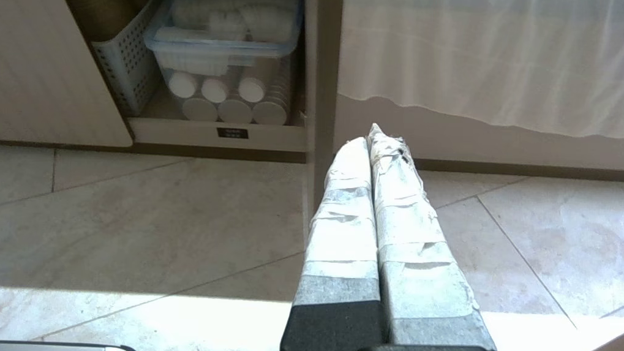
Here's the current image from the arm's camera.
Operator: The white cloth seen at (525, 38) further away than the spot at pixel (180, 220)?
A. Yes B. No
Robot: B
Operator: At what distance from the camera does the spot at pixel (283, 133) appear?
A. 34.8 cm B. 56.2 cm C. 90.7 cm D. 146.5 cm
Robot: C
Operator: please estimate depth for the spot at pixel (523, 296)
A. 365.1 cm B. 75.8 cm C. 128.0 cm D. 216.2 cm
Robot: B
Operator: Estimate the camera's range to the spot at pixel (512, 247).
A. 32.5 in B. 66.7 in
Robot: A
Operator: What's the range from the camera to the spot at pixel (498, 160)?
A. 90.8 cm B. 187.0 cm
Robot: A
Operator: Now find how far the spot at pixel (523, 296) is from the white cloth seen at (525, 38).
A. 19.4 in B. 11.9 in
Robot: A
